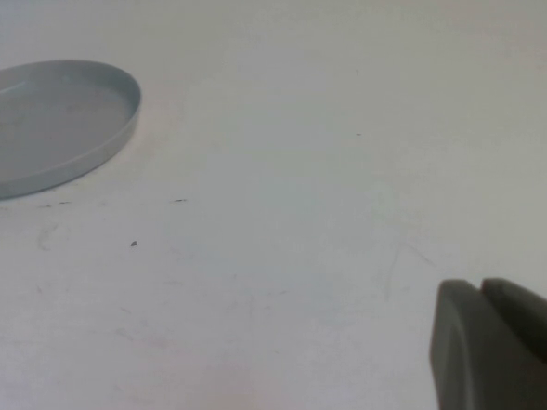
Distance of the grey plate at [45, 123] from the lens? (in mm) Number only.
472
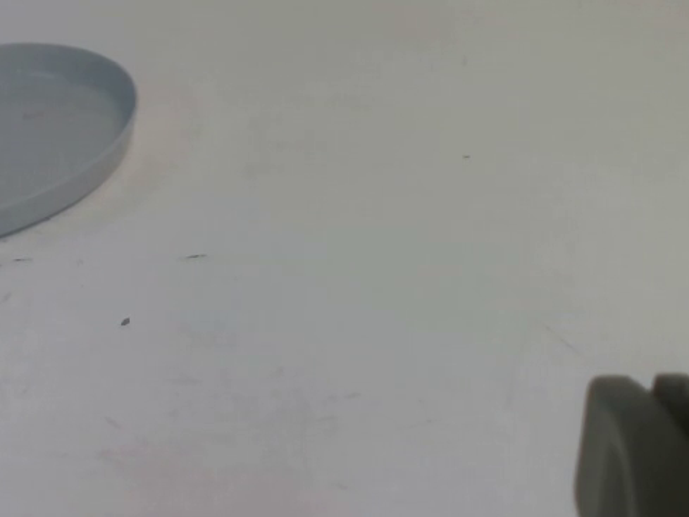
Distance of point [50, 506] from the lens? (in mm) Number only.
280
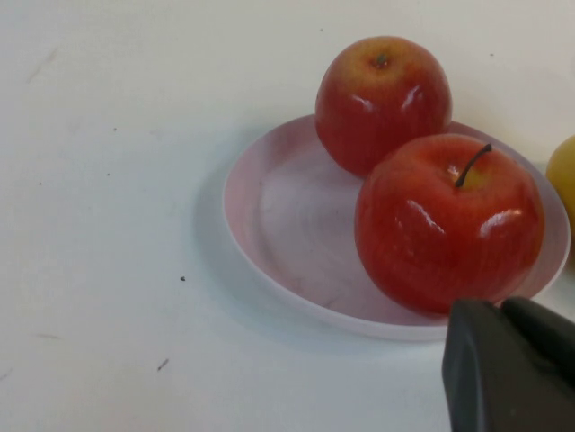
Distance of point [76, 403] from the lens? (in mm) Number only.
234
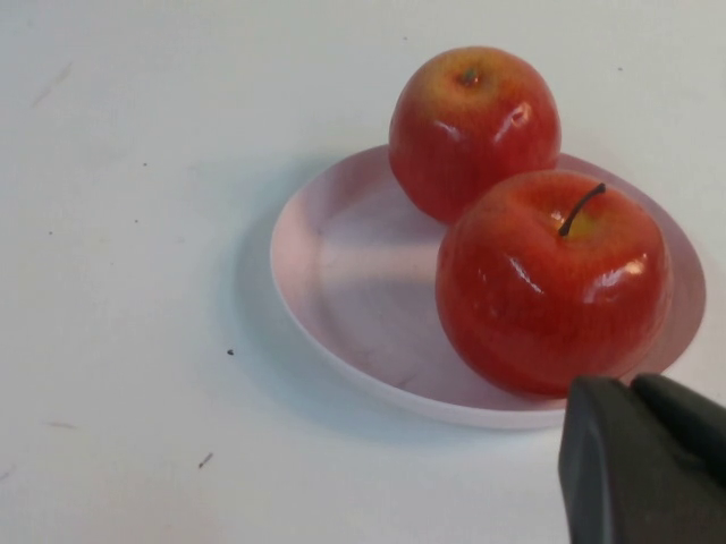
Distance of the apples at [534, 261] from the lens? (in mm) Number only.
221
